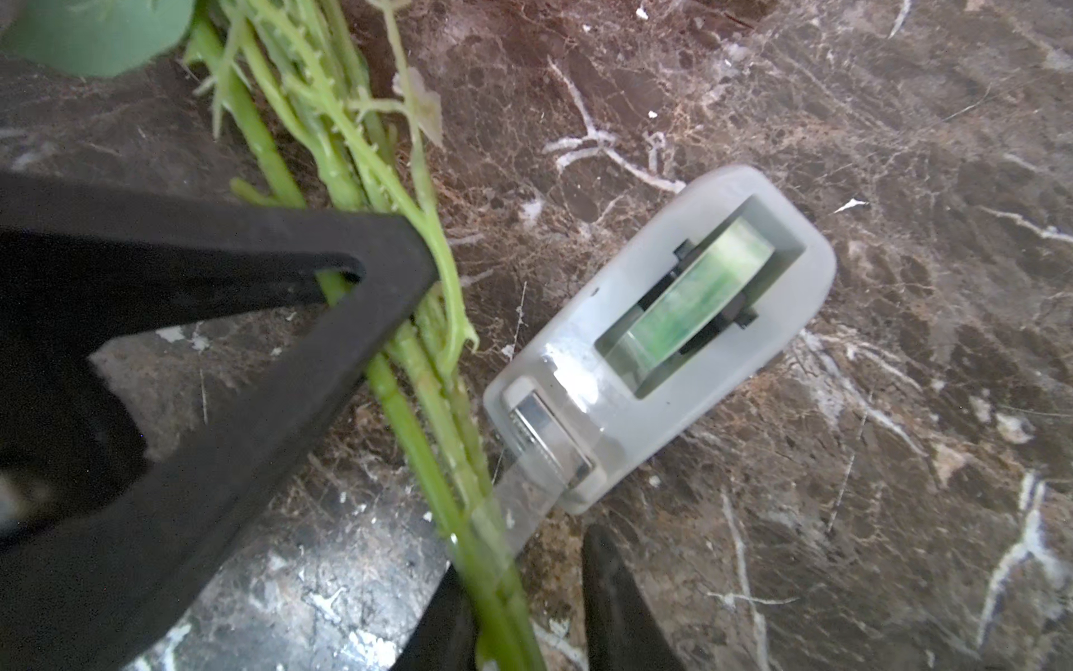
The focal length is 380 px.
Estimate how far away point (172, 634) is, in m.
0.12
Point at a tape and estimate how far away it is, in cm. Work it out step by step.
Position in the image: (801, 302)
Opposite edges: (573, 297), (693, 423)
Apparent size = √((693 - 573)² + (423 - 297)²) = 174 px
Physical size ≈ 5.1 cm
Depth = focal length · physical size / apparent size = 380 · 5.1 / 174 = 11.1 cm
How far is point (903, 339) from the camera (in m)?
0.17
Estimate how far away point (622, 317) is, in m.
0.12
